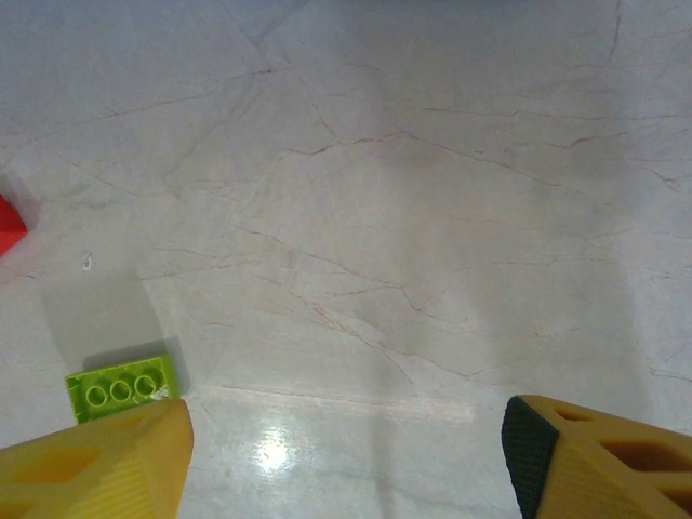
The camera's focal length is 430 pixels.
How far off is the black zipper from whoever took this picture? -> no black zipper in view
Where along the depth axis is the green brick, counting from the camera? -> 25.3 cm
Depth reading at pixel [550, 391]? -> 23.6 cm
does the camera sit more than 10 cm from pixel [615, 285] -> yes
